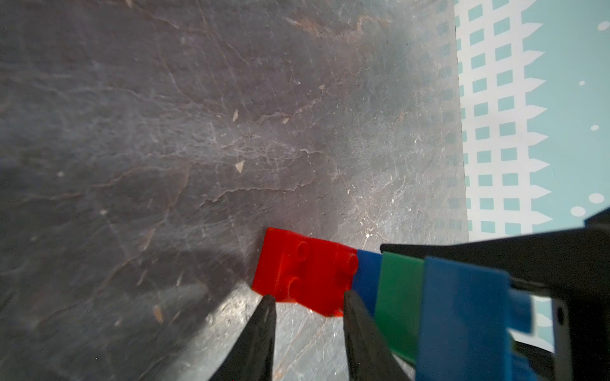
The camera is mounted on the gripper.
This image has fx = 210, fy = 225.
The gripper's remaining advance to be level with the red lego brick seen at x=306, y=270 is 1.8 centimeters.
